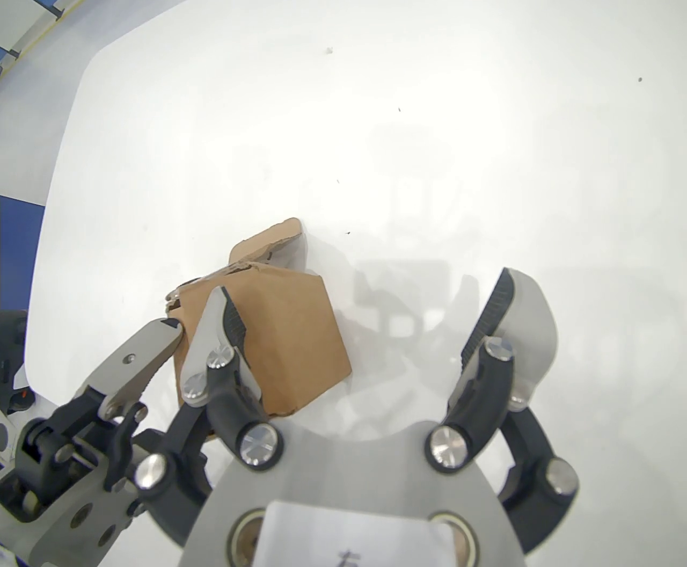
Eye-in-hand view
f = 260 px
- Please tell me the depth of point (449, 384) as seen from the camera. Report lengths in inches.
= 7
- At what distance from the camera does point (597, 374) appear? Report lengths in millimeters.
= 151
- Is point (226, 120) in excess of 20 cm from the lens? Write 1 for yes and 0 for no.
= 1
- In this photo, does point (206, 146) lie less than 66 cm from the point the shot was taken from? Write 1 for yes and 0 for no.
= 1
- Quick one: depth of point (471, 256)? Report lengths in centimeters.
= 18
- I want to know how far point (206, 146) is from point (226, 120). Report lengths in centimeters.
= 4
